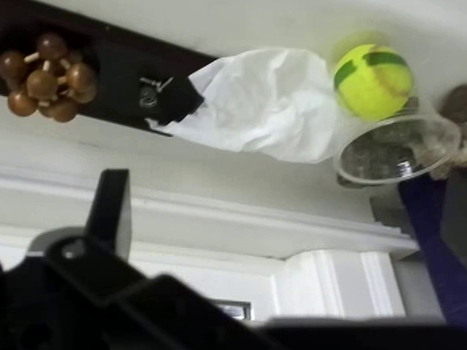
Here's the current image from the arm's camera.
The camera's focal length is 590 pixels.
(1) How wide do my fingers need to spread to hold the tennis ball @ (372, 79)? Tell me briefly.
Solution: Roughly 6.5cm.
(2) What's the distance from my viewpoint to the tennis ball @ (372, 79)? Tell me briefly.
Solution: The depth is 47.7cm.
(3) If I'm looking through this camera, how far away is the wooden ball puzzle @ (47, 79)? Tell me briefly.
Solution: 44.6cm or so.
